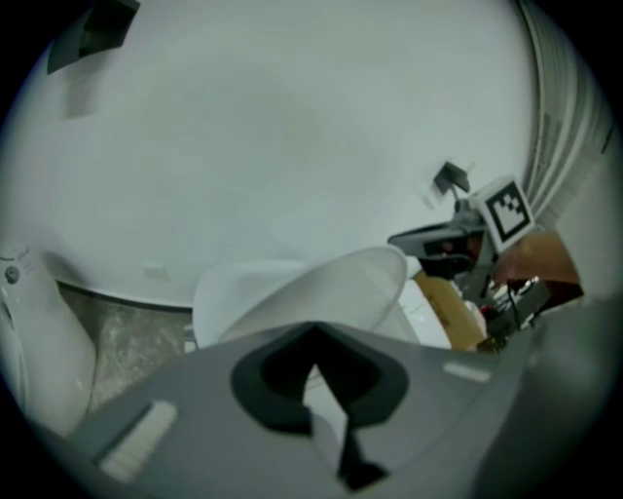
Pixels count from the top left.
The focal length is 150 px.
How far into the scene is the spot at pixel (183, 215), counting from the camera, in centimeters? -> The camera is 30.5 centimeters from the spot at pixel (183, 215).
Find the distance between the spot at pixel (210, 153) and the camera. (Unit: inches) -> About 9.3 inches from the camera.
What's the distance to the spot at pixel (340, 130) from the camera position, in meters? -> Roughly 0.276 meters from the viewpoint.
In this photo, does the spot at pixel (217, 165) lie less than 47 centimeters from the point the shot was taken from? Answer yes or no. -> Yes.
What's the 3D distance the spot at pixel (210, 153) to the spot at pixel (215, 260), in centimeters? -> It comes to 33.5 centimeters.
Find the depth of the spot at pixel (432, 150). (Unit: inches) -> Maybe 13.9 inches.
